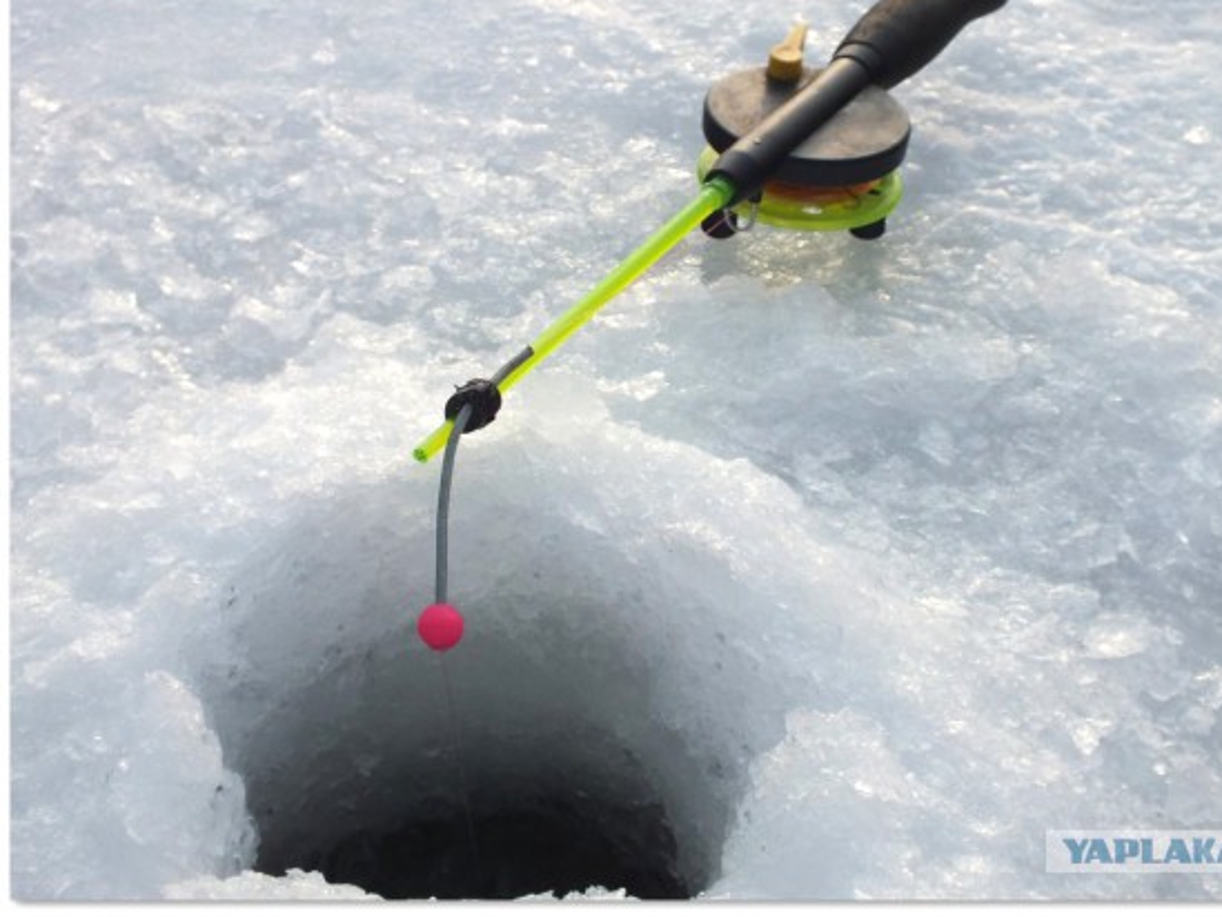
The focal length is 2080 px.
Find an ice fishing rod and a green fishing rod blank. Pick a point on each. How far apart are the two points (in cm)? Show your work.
Ice fishing rod: at (769, 172), depth ≈ 55.7 cm
Green fishing rod blank: at (590, 303), depth ≈ 52.0 cm
Difference in the image plane ≈ 5.8 cm
Depth difference = 55.7 − 52.0 = 3.7 cm
Straight-line distance = √(difference in the image plane² + depth difference²) = √(5.8² + 3.7²) = 6.9 cm
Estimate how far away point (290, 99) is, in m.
0.646
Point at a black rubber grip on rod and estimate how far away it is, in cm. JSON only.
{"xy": [875, 56], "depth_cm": 59.2}
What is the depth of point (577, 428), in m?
0.526
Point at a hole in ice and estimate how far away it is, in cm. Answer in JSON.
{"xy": [517, 724], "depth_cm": 55.7}
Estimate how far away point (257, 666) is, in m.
0.508
